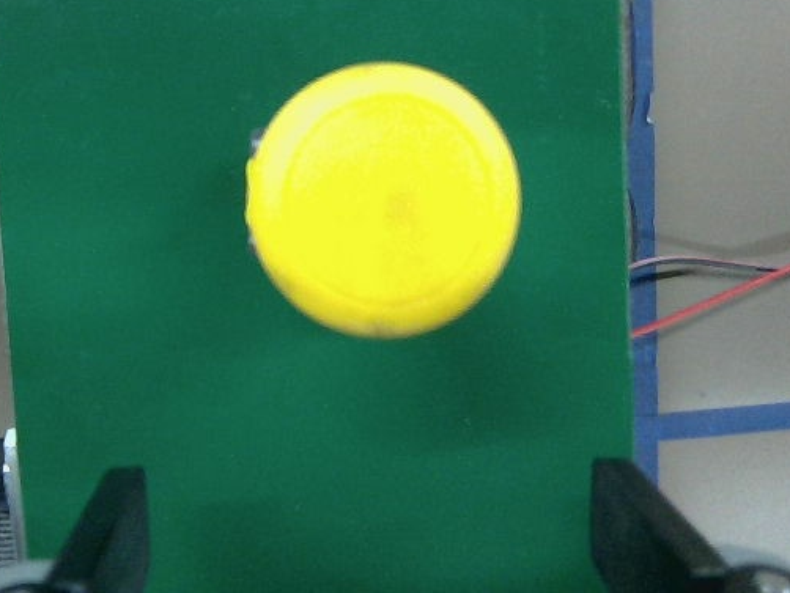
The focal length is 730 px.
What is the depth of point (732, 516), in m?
0.256
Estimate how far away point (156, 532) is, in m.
0.174
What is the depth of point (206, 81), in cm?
17.0
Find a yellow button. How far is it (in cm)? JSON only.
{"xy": [381, 214], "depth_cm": 13.6}
